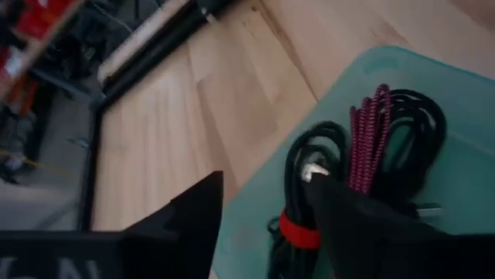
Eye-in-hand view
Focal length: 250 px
The side-to-side move that centers the gripper on the translucent teal plastic tray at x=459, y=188 is 12.9 centimeters to the right.
Seen from the wrist camera, the translucent teal plastic tray sits off the gripper axis vertically, at 2.9 centimeters down.
For the fingertips to be even with the translucent teal plastic tray, the arm must advance 4.7 centimeters.
